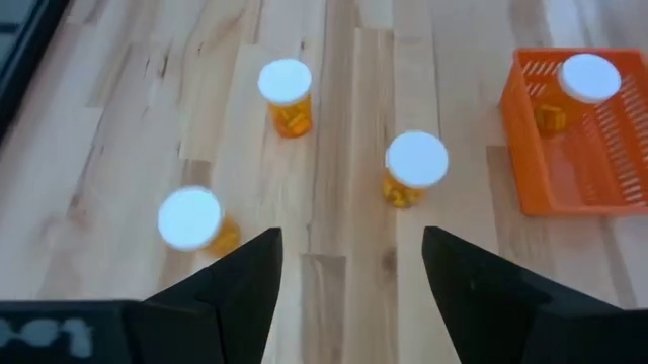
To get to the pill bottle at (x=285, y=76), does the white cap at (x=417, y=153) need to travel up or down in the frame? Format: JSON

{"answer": "up"}

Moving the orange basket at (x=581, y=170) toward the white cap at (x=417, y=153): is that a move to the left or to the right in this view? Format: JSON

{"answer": "left"}

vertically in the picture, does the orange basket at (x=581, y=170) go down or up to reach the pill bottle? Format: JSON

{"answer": "up"}

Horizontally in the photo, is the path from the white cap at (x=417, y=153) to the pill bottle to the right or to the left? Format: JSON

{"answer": "left"}

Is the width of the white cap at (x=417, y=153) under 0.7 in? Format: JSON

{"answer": false}

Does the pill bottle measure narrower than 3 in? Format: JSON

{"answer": true}

